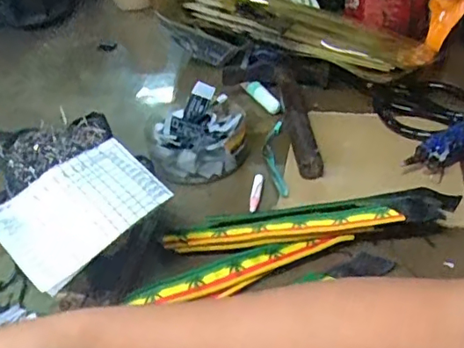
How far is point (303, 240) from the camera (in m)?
0.423
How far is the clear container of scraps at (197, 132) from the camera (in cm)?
53.8
